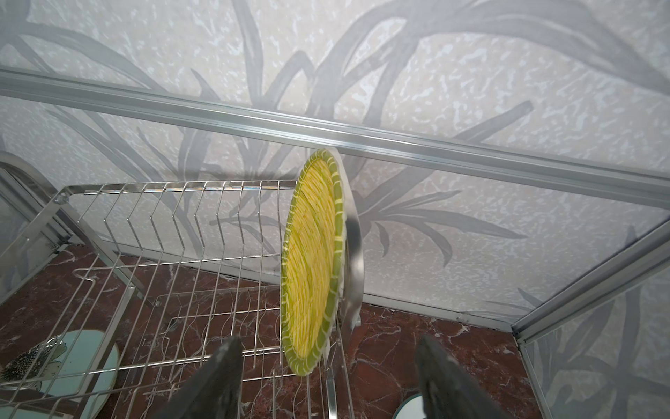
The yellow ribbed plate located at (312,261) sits 15 centimeters from the gripper's fingertips.
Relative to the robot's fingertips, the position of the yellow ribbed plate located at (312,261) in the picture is higher.
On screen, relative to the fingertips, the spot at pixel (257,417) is lower.
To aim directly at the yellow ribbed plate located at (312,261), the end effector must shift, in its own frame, down.
